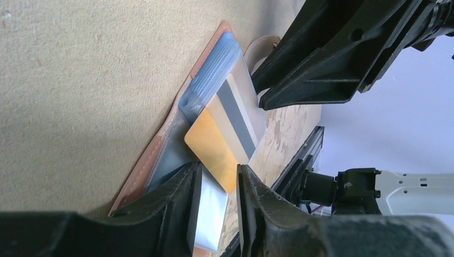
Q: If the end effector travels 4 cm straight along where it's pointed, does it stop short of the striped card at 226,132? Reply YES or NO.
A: NO
